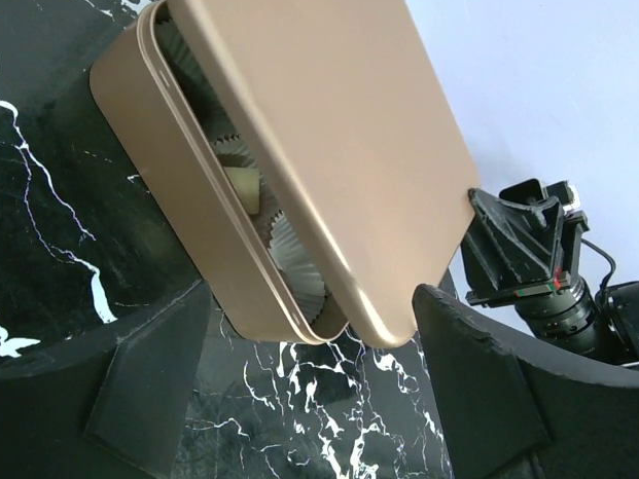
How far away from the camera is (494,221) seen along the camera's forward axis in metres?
0.279

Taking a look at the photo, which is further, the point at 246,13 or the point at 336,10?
the point at 336,10

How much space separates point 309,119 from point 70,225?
0.118 meters

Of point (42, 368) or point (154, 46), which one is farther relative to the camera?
point (154, 46)

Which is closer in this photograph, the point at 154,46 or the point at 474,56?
the point at 154,46

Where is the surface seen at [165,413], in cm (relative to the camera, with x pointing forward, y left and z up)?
(10.5, 4.1, -4.6)

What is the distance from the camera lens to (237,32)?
14.9 centimetres

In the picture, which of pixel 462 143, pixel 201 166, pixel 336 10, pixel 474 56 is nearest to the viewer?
pixel 201 166

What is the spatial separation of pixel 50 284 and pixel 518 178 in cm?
45.7

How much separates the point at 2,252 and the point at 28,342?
0.039m

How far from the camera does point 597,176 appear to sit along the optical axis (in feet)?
1.370

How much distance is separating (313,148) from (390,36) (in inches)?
4.71

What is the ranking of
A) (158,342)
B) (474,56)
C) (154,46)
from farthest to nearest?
(474,56) > (154,46) > (158,342)

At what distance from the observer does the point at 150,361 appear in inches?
3.75

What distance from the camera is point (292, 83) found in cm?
16.6

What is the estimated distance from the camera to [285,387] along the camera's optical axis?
0.268 m

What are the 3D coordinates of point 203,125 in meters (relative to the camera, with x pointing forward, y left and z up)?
(0.202, 0.059, 0.057)

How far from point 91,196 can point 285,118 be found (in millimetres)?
104

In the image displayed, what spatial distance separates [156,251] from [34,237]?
56 millimetres

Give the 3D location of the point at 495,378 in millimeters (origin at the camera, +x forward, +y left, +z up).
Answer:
(83, -37, -29)

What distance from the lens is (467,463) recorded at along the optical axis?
0.318ft

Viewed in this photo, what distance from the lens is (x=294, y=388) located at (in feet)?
0.902

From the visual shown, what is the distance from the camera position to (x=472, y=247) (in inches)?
11.60
